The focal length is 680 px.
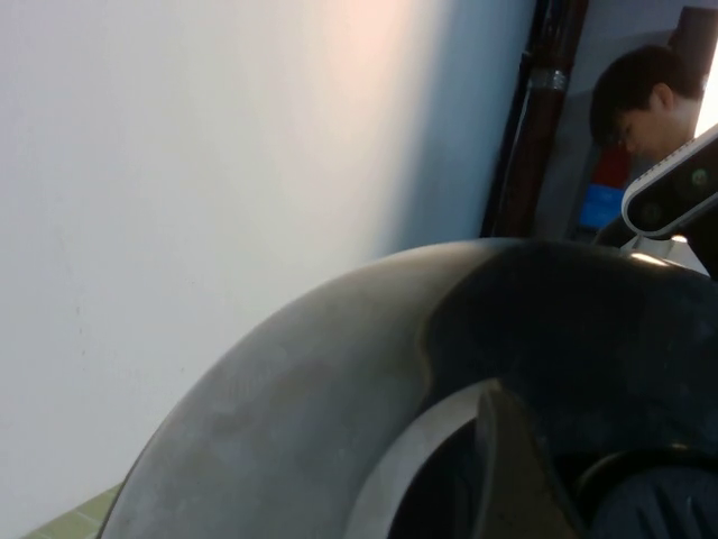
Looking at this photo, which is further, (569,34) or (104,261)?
(569,34)

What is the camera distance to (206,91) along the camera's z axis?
776 millimetres

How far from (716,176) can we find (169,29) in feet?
1.994

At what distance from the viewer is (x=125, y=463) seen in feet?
2.723

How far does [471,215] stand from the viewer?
1951 mm

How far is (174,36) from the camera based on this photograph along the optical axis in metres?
0.704

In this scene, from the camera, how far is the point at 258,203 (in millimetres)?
948

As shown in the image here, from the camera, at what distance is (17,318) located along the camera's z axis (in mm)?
605

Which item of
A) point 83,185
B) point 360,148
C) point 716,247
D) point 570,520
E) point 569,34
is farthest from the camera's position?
point 569,34

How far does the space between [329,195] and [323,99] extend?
0.170m

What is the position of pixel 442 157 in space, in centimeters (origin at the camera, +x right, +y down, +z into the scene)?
(20.6, -28.5, 159.6)

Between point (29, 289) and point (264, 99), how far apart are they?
15.88 inches

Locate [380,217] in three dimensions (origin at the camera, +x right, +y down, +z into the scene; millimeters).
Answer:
(52, -123, 1352)

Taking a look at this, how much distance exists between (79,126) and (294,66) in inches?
14.98

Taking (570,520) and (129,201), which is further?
(129,201)

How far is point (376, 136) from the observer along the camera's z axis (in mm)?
1226

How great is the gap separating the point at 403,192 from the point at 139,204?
78.0cm

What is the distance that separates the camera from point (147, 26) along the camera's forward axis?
666 millimetres

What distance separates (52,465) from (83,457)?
1.92 inches

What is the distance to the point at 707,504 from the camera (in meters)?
0.112

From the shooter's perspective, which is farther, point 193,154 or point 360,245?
point 360,245

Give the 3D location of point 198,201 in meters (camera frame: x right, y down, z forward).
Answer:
(-0.189, -0.093, 0.817)

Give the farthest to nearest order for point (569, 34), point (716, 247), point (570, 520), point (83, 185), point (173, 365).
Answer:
point (569, 34) > point (173, 365) > point (83, 185) > point (716, 247) > point (570, 520)
